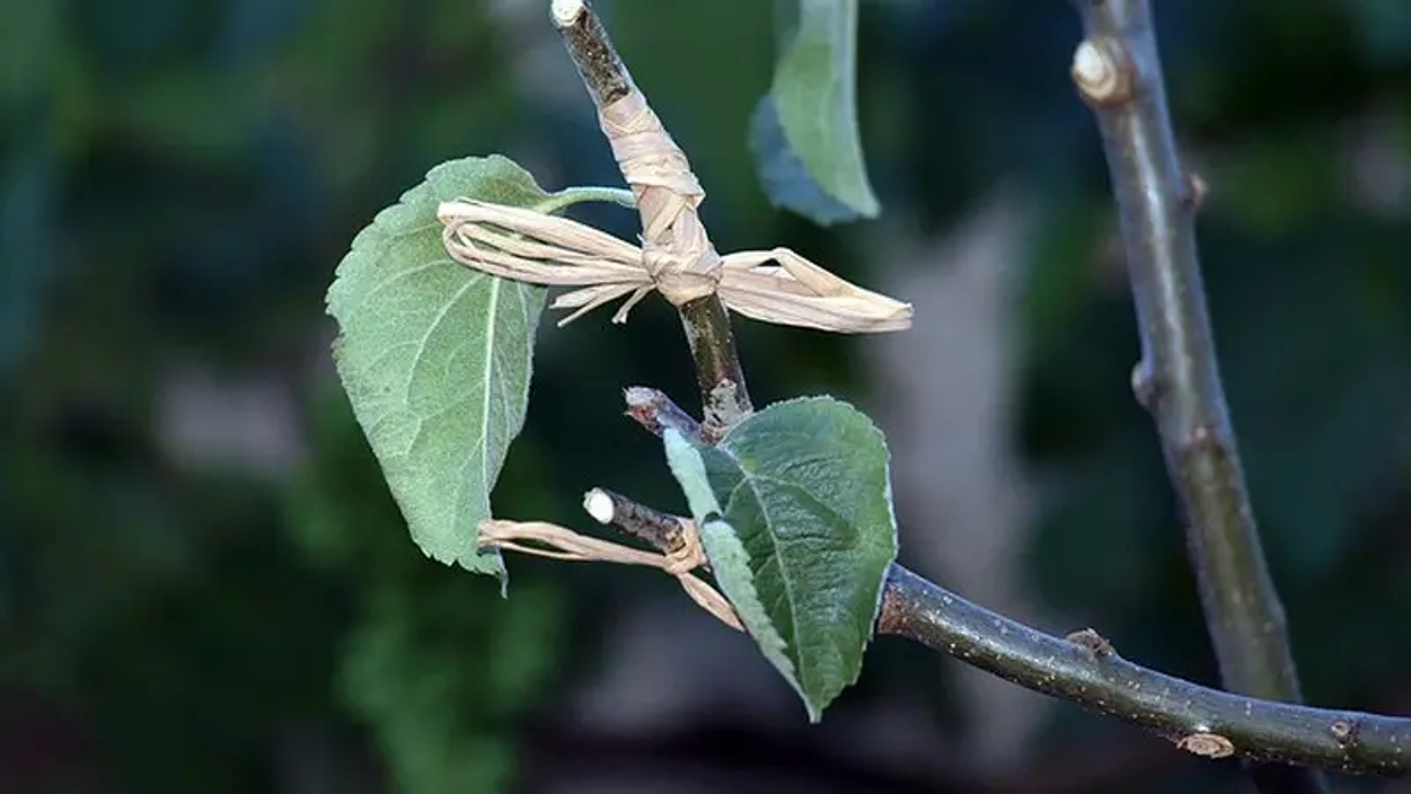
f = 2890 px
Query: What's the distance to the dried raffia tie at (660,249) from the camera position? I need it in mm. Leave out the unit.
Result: 477
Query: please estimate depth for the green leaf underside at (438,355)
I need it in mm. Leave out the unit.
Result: 498
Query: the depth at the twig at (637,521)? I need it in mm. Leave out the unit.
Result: 464
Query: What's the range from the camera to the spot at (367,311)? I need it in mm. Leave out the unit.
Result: 498
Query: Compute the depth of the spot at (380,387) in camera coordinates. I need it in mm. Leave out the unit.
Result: 497
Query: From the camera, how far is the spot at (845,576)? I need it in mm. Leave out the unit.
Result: 451
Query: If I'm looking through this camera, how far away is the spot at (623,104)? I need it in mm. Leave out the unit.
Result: 473
